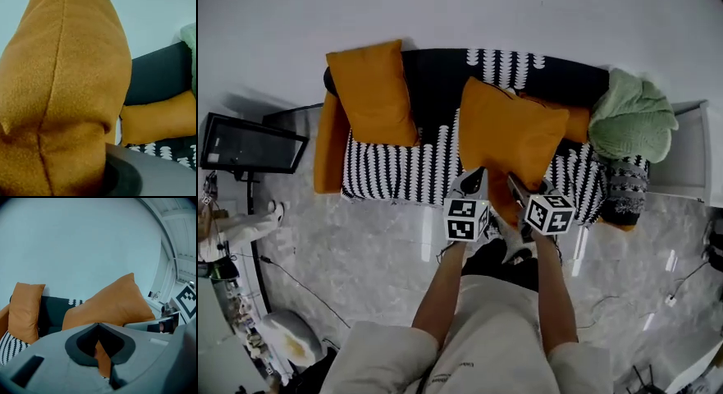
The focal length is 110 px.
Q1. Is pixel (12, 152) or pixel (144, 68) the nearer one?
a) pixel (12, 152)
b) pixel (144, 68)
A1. a

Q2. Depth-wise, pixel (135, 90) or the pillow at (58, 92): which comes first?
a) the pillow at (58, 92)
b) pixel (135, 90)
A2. a

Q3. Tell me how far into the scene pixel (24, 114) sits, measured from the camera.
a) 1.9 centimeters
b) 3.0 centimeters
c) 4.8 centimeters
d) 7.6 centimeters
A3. c

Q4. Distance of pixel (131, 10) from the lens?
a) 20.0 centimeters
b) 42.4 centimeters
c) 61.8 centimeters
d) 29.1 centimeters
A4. b

